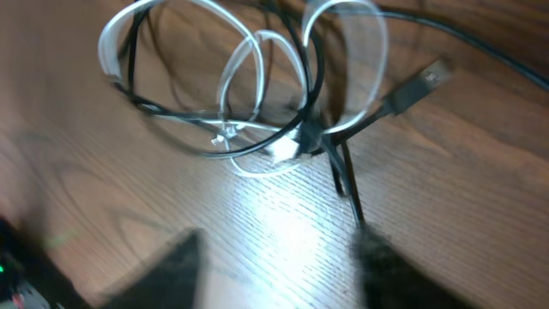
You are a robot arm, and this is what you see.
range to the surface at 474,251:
7.0 inches
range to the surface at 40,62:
13.0 inches
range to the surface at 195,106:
9.8 inches
